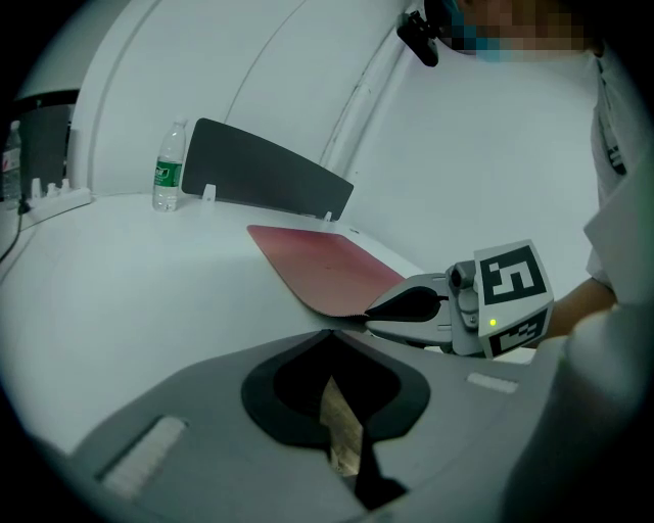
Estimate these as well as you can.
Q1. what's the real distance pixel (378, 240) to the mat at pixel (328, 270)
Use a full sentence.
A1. Going straight from pixel (378, 240) to the mat at pixel (328, 270) covers 72.7 cm.

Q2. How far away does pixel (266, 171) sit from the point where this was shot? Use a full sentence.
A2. In camera coordinates, pixel (266, 171) has a depth of 50.2 cm.

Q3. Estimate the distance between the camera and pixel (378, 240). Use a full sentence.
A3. The camera's distance to pixel (378, 240) comes out to 99.3 cm.

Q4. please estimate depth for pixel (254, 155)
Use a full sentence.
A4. Pixel (254, 155) has a depth from the camera of 44.2 cm.

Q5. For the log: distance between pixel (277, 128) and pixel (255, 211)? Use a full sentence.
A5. A string stretched from pixel (277, 128) to pixel (255, 211) would measure 38.9 cm.

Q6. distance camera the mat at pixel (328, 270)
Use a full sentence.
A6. Seen from the camera, the mat at pixel (328, 270) lies at a depth of 36.4 cm.

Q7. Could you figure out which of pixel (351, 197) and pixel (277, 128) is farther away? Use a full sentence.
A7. Measured from the camera, the farther of pixel (351, 197) and pixel (277, 128) is pixel (351, 197).

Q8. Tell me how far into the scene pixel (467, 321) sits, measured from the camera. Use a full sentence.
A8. The camera sees pixel (467, 321) at a depth of 10.7 cm.

